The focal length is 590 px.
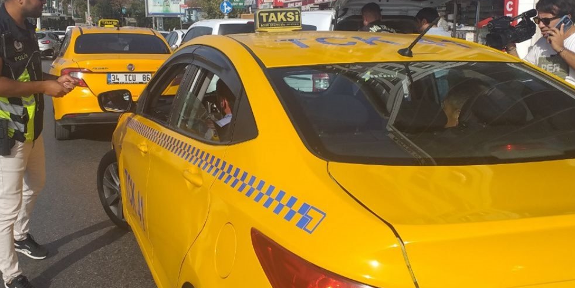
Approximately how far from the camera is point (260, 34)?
337 centimetres

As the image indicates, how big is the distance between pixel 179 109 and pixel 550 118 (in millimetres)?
1754

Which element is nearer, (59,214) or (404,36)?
(404,36)

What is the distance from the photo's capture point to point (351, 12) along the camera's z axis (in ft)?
29.6

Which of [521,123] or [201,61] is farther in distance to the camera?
[201,61]

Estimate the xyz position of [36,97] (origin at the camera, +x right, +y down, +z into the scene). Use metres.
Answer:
(-1.51, -0.28, 3.50)

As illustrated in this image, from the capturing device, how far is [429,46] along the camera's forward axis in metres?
2.94

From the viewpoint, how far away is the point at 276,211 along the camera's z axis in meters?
1.78

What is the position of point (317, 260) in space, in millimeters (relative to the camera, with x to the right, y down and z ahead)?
(76, 299, 1545)

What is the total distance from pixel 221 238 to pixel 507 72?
64.4 inches

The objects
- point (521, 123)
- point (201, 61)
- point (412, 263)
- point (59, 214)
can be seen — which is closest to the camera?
point (412, 263)

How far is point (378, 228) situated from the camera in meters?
1.53

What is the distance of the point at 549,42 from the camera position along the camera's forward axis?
14.1ft

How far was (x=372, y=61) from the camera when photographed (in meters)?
2.58

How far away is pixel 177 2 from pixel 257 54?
52011 millimetres

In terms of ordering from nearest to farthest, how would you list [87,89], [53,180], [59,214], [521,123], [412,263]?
[412,263] → [521,123] → [59,214] → [53,180] → [87,89]

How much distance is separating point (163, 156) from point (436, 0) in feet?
21.2

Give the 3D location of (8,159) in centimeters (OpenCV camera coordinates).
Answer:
(-161, 9, 335)

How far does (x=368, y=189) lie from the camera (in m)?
1.75

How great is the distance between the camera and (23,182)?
3.76m

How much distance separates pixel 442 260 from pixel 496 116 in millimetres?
1324

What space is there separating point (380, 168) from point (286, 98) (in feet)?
1.77
